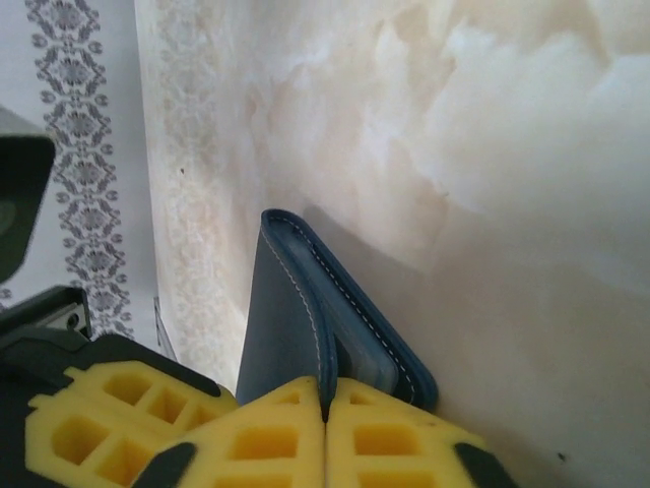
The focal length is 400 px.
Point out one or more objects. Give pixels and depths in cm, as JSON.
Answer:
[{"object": "card holder", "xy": [289, 325], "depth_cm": 11.2}]

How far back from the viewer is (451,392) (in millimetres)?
83

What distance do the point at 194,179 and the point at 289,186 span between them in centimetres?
15.4

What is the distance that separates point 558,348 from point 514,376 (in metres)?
0.011

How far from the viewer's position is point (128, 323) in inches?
22.86

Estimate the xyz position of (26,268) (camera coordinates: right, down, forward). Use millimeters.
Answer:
(-377, 26, 500)

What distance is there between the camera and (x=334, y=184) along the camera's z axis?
11.4 cm

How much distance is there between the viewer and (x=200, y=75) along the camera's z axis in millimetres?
228

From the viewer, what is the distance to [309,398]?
3.14 inches

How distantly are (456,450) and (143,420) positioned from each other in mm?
76

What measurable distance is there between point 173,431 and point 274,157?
96mm

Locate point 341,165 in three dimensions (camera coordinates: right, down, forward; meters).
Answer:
(0.005, -0.023, 0.110)

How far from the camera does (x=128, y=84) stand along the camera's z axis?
0.500 meters

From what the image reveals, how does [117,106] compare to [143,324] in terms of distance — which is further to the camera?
[143,324]

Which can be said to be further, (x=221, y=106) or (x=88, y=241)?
(x=88, y=241)

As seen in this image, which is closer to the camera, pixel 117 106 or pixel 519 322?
pixel 519 322

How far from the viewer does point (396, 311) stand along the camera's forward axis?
97 millimetres

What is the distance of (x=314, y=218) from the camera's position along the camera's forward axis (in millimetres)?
128
